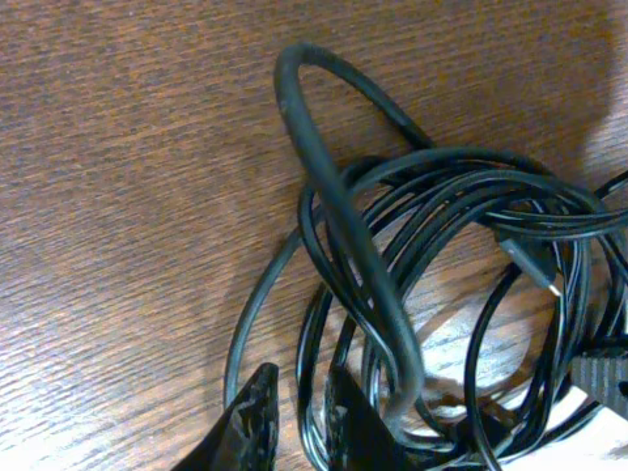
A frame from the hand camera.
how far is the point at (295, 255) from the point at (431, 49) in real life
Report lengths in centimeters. Best guess: 7.0 centimeters.
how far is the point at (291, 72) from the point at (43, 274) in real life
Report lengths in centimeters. Best guess: 8.1 centimeters.
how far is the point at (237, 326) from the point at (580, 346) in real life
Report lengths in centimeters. Best guess: 12.2 centimeters.
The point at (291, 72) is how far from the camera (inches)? Approximately 4.3 inches.
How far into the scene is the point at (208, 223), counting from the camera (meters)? Estimated at 0.114 meters.
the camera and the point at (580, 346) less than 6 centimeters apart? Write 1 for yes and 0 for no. 0
